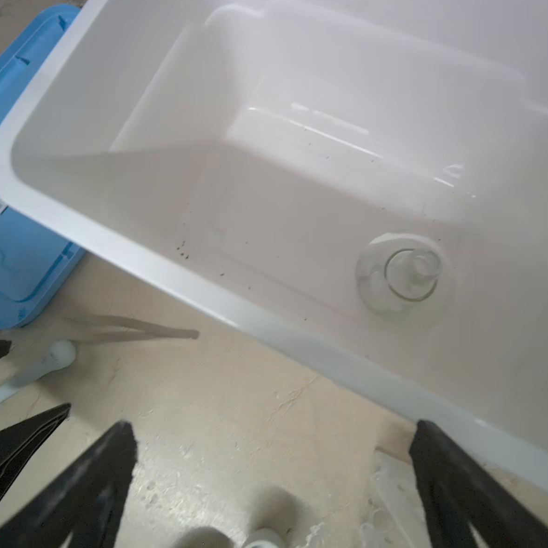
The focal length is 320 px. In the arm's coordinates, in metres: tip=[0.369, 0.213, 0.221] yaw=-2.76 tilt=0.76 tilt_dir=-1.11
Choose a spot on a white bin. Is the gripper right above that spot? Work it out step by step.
White bin: pixel (315, 361)
Where the gripper would land: (288, 391)
Offset right in the image ≈ 0.017 m
Offset up in the image ≈ 0.022 m
Image right, in the arm's axes = (cos(yaw), sin(yaw)) = (cos(-2.76), sin(-2.76)) = (-0.928, -0.372)
Image up, in the arm's axes = (-sin(yaw), cos(yaw)) = (0.372, -0.928)
Move = offset right · image right + offset up · image up = 0.017 · (-0.928, -0.372) + 0.022 · (0.372, -0.928) = (-0.008, -0.027) m
Target = tip + move = (0.369, 0.213) + (-0.008, -0.027) = (0.361, 0.186) m
Distance to move = √((-0.008)² + (-0.027)²) = 0.028 m
Lined up (within 0.02 m)? 0.028 ≥ 0.02, so no
